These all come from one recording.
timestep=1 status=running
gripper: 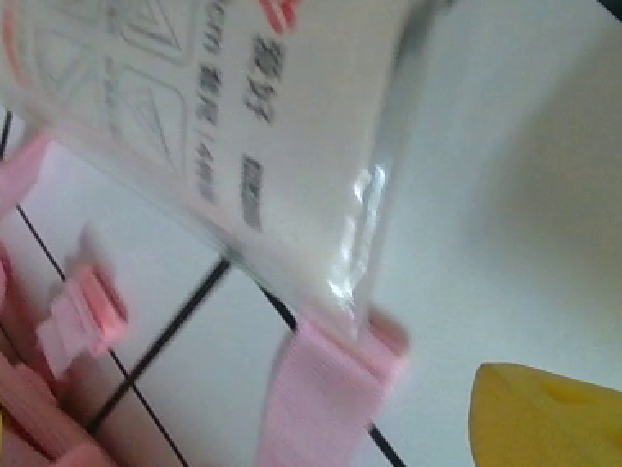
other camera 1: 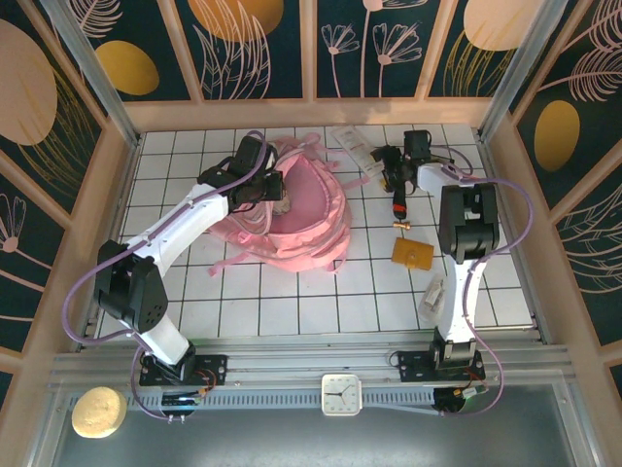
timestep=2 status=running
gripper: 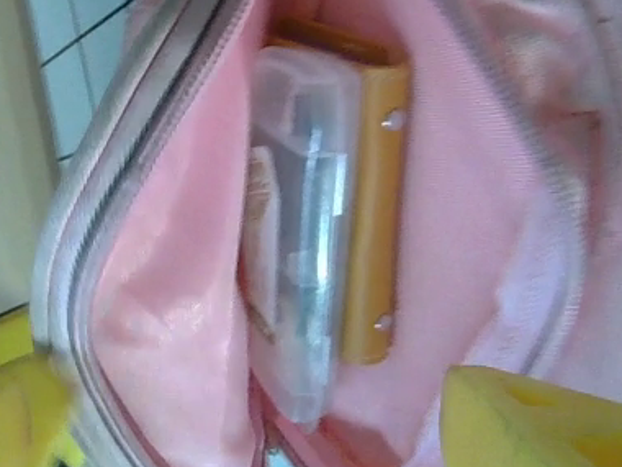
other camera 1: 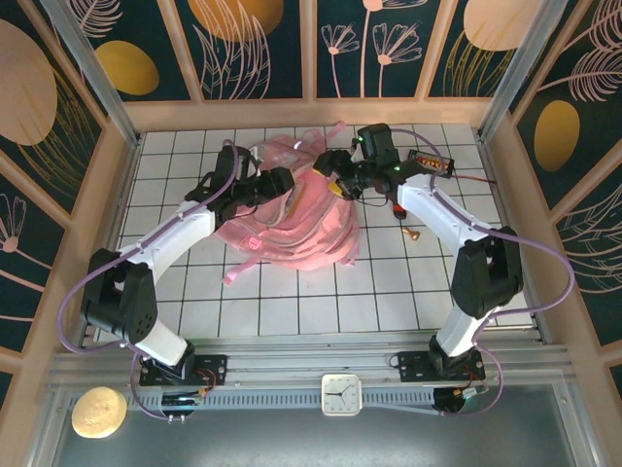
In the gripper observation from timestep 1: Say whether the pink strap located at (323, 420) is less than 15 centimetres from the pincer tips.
Yep.
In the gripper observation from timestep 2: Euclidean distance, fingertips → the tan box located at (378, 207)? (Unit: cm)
11.8 centimetres.
